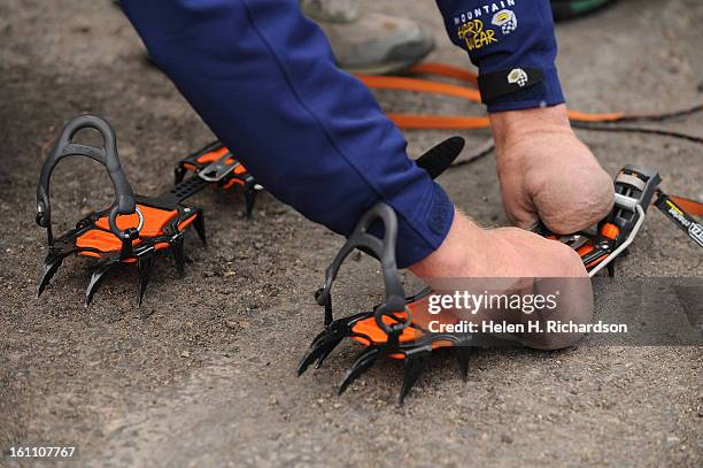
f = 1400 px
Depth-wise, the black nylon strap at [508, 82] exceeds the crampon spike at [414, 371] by 19.1 cm.
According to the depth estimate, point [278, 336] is 113.3 cm from the camera.
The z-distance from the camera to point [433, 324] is 106.0 cm.
